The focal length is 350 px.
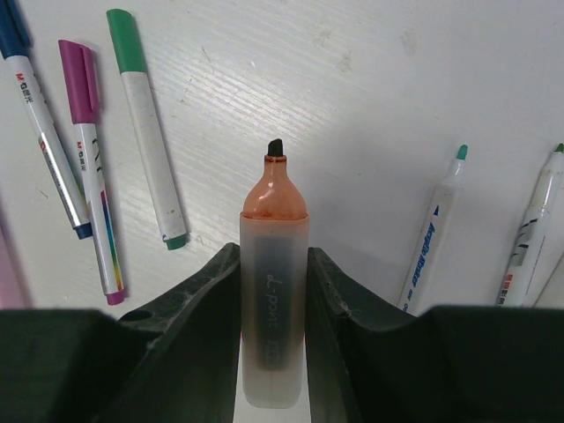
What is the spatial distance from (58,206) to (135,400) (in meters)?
0.19

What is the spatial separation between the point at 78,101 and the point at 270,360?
0.15 m

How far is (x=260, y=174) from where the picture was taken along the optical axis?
0.18 metres

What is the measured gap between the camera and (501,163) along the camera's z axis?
0.17m

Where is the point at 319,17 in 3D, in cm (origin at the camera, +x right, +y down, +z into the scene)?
(1.9, -9.3, 16.6)

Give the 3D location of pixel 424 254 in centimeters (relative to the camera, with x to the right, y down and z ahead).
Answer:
(7.3, 2.3, 17.4)

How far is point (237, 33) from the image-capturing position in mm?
171

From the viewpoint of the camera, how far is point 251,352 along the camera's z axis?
121 millimetres

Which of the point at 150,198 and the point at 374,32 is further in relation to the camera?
the point at 150,198

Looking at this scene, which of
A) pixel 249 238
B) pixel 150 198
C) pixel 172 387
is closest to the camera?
pixel 172 387

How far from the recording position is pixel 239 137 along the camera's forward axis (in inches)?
7.03

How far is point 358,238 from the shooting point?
0.593ft

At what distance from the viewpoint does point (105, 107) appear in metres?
0.18

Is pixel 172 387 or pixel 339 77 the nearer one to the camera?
pixel 172 387

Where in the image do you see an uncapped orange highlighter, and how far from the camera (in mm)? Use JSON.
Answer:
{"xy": [274, 265], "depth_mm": 116}

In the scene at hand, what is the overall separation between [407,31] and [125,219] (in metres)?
0.17

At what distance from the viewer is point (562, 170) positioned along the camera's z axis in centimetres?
16.3

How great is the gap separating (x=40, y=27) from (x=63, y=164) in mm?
72
